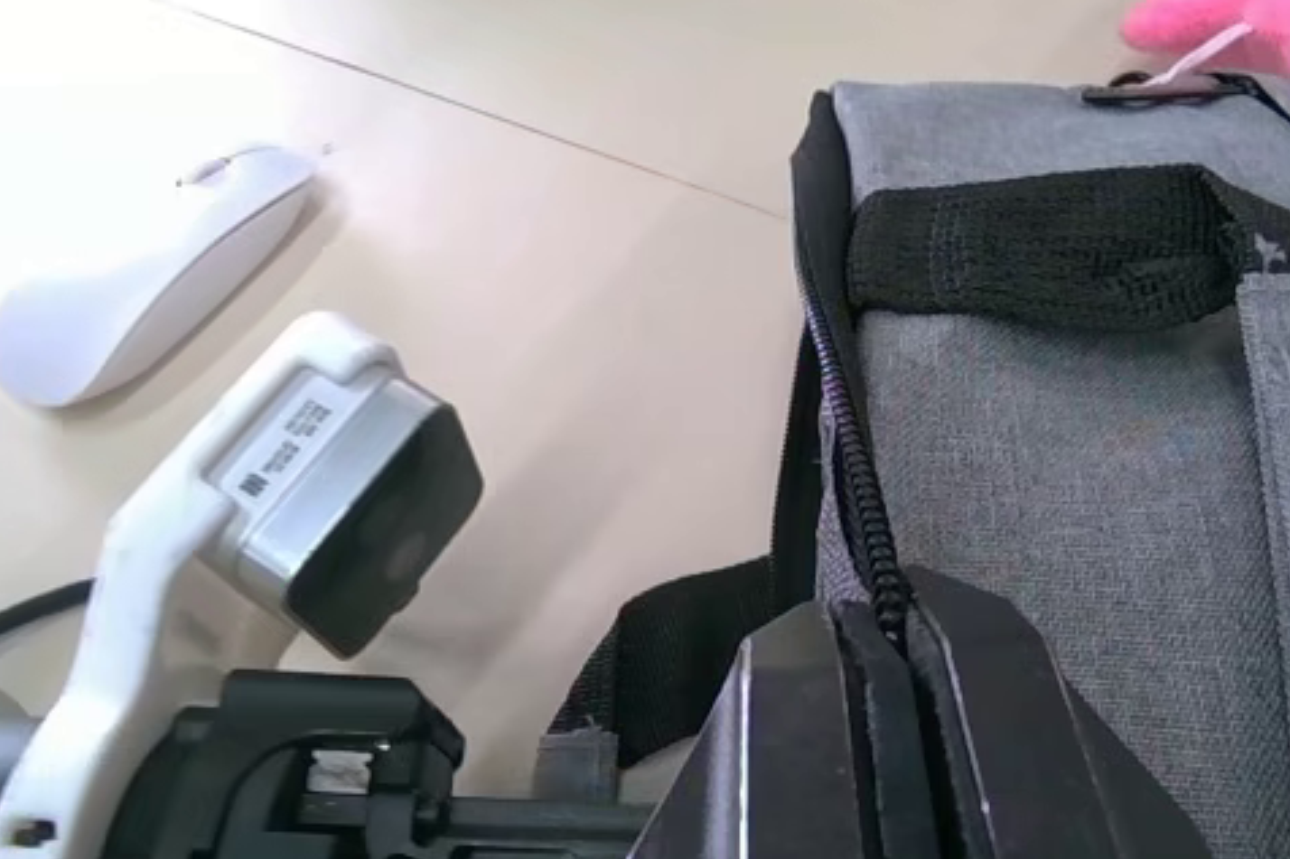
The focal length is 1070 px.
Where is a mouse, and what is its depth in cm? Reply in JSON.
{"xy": [85, 326], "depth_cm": 31.6}
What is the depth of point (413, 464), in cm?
16.7
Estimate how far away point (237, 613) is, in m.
0.16
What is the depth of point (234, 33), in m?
0.42
